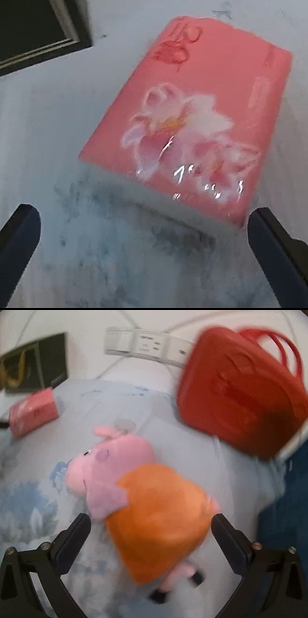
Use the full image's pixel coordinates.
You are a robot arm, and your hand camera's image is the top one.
Q1. Before I pick it up, is the pink tissue pack at (x=191, y=118) wider than 100 millimetres?
A1. no

Q2. Where along the depth axis is the pink tissue pack at (x=191, y=118), counting from the camera?
A2. 135 millimetres or so.

